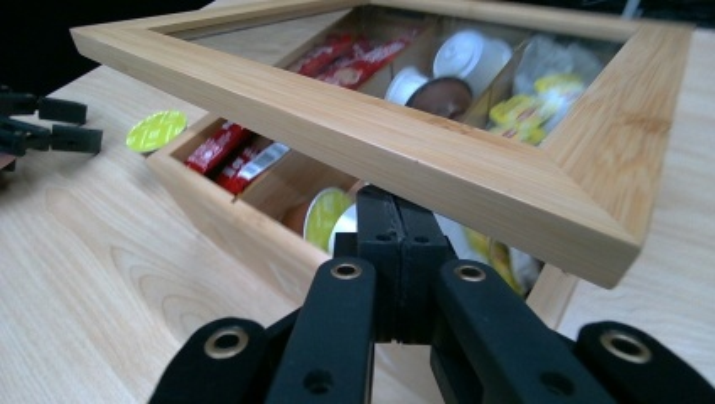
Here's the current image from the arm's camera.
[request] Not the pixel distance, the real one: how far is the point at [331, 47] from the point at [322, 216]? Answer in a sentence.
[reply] The Euclidean distance from the point at [331, 47] to the point at [322, 216] measures 5.6 inches.
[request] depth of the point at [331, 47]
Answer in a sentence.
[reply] From the viewpoint of this photo, the point at [331, 47] is 10.5 inches away.
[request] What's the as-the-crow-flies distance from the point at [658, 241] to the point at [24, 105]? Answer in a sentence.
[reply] A straight line from the point at [658, 241] to the point at [24, 105] would be 21.3 inches long.
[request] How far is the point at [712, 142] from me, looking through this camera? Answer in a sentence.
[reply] Seen from the camera, the point at [712, 142] lies at a depth of 10.1 inches.
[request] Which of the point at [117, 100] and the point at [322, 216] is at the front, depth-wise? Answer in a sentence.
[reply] For the point at [117, 100] versus the point at [322, 216], closer to the camera is the point at [322, 216].
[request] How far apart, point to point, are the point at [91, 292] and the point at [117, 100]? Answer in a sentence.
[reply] A straight line from the point at [91, 292] to the point at [117, 100] would be 10.7 inches long.
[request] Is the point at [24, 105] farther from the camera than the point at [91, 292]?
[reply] Yep.
